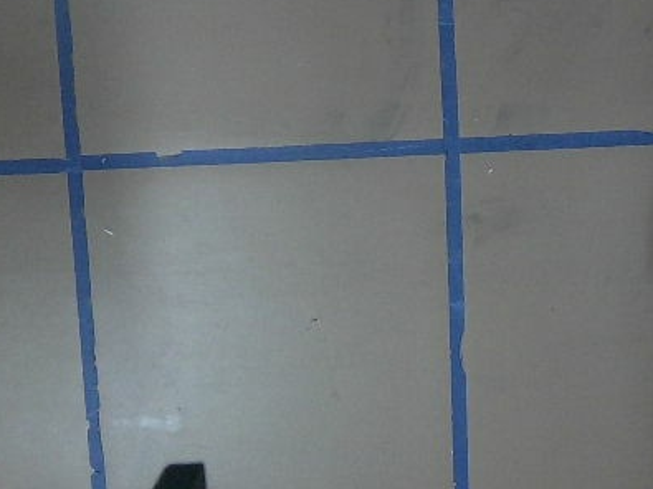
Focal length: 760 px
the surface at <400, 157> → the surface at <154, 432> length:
24.7 centimeters
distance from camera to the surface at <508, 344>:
49.6 centimeters
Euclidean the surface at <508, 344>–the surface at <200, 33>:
28.1 centimeters
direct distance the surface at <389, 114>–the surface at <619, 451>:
26.8 centimeters
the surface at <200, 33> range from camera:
48.3 centimeters
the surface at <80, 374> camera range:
53.1 centimeters
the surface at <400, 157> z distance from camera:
48.3 centimeters
